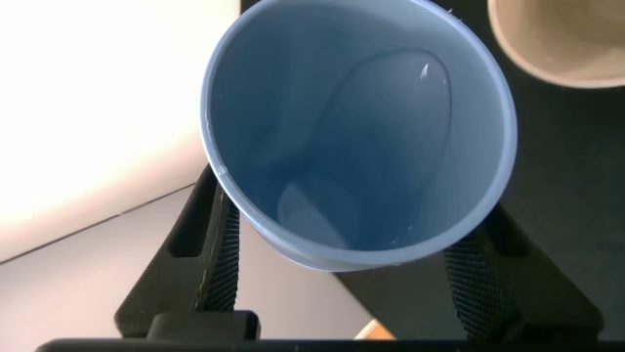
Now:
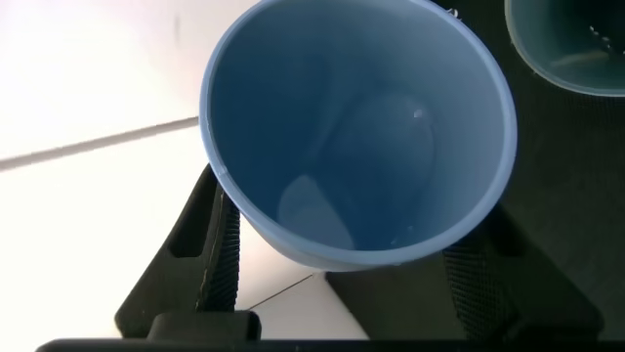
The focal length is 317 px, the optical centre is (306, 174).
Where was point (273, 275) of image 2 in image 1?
[186, 159]
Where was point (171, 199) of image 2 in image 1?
[63, 41]
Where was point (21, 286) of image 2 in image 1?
out of view
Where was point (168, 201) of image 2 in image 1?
[60, 43]
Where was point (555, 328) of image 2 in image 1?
on the gripper
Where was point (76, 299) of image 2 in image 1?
out of view
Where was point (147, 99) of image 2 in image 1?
out of view
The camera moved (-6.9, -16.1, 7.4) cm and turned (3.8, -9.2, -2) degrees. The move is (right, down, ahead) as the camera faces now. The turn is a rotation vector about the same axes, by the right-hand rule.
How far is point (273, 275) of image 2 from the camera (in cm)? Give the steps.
Same point in image 1: (186, 159)
Lens distortion: small
Corrected for the turn = (186, 159) rotated by (-3.8, 9.2, 2) degrees = (242, 177)
Shift in y = 177 - 275 = -98 px
Pixels from centre = 177 - 174 = 3 px
Depth = (focal length · move down - pixels from centre · move ahead) / shift = (317 · (-16.1) - 3 · 7.4) / (-98) = (-5103.7 - 22.2) / (-98) = -5125.9 / (-98) = 52.3 cm
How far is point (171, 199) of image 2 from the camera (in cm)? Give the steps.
Same point in image 1: (63, 41)
Lens distortion: small
Corrected for the turn = (63, 41) rotated by (-3.8, 9.2, 2) degrees = (144, 70)
Shift in y = 70 - 199 = -129 px
Pixels from centre = 70 - 174 = -104 px
Depth = (focal length · move down - pixels from centre · move ahead) / shift = (317 · (-16.1) - (-104) · 7.4) / (-129) = (-5103.7 - (-769.6)) / (-129) = -4334.1 / (-129) = 33.6 cm
